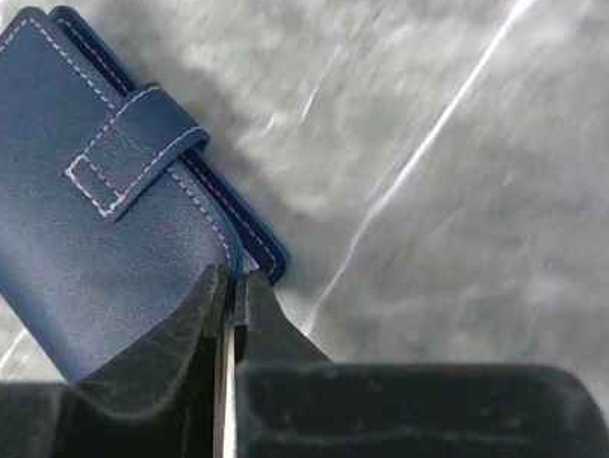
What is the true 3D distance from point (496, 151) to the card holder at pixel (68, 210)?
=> Estimated: 11.3 cm.
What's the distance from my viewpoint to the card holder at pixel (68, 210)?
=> Estimated at 16.1 cm.
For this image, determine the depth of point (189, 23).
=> Approximately 16.9 cm.
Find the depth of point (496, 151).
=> It's 14.2 cm away.
